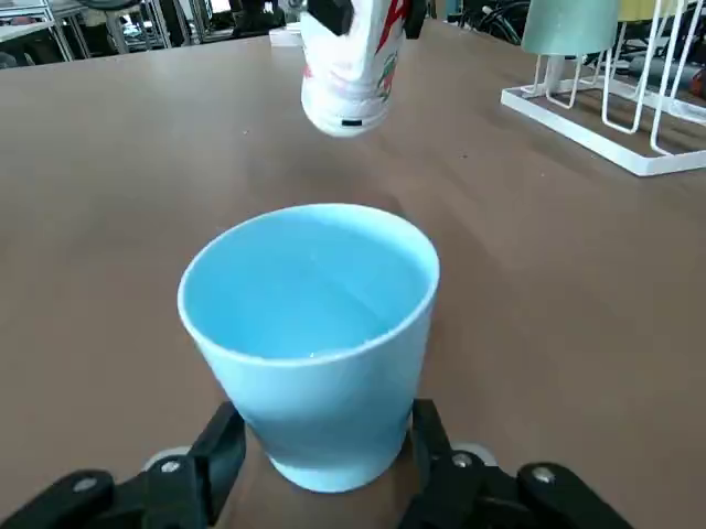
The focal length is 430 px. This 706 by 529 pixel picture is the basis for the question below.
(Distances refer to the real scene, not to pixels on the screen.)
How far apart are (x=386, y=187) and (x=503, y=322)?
16.8 centimetres

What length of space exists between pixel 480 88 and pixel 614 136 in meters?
0.228

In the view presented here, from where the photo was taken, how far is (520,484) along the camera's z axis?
10.0cm

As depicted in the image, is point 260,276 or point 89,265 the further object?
point 89,265

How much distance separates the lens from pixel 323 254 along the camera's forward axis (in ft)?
0.533

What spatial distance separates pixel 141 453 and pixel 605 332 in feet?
0.712

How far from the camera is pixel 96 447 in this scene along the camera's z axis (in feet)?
0.584

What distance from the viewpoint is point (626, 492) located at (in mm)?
149

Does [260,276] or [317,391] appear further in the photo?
[260,276]

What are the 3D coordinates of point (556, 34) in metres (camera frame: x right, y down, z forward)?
(0.166, -0.191, 0.348)

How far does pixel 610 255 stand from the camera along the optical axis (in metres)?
0.255

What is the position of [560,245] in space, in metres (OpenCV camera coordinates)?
(0.129, -0.013, 0.267)

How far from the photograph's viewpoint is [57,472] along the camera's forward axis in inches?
6.72

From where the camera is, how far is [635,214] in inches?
11.37

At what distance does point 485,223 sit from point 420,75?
1.377 feet

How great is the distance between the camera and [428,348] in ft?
0.683

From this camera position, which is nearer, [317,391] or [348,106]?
[317,391]

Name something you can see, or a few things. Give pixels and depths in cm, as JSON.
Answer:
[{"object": "cup", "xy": [314, 341], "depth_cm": 18.1}]
